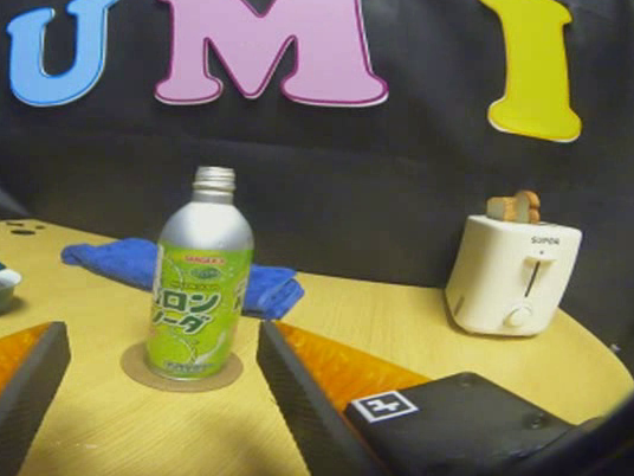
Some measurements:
farther of pixel (355, 236) and pixel (341, 457) = pixel (355, 236)
pixel (36, 265) depth estimate = 0.45 metres
Euclidean pixel (350, 236)–pixel (124, 82) = 0.50 metres
viewer distance to pixel (341, 165) = 0.58 metres
closer: pixel (124, 82) or pixel (52, 201) = pixel (124, 82)
viewer distance to pixel (350, 236) = 0.62 metres
